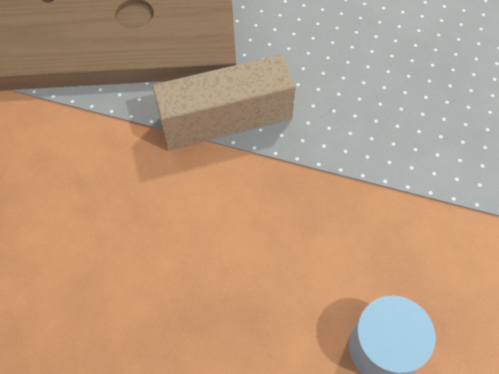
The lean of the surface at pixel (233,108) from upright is 0 degrees.
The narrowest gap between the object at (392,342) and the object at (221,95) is 13 cm.
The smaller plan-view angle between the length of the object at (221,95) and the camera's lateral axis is 16 degrees.
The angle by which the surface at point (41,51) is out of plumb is 90 degrees.
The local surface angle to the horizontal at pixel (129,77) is 90 degrees.
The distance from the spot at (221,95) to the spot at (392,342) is 16 cm.
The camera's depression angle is 63 degrees.
